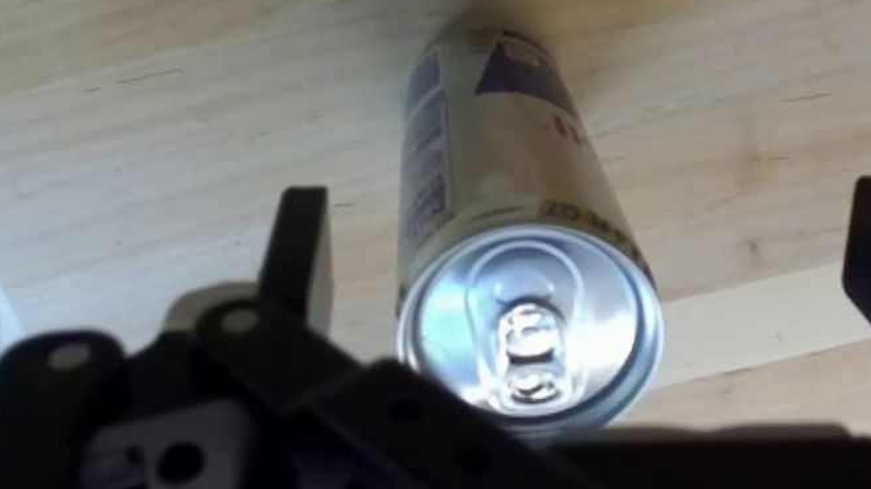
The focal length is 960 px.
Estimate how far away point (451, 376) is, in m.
0.192
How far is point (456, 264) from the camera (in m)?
0.186
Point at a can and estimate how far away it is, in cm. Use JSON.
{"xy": [530, 308], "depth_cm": 18.6}
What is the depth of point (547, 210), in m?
0.184
